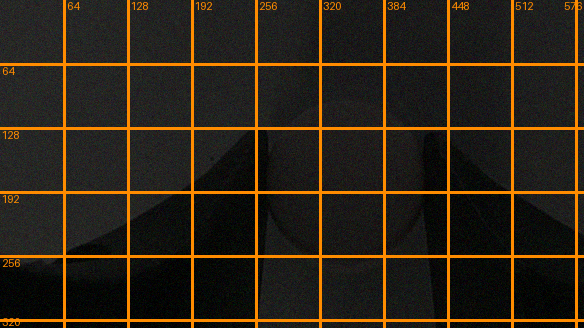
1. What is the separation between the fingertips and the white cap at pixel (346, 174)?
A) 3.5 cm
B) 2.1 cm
B
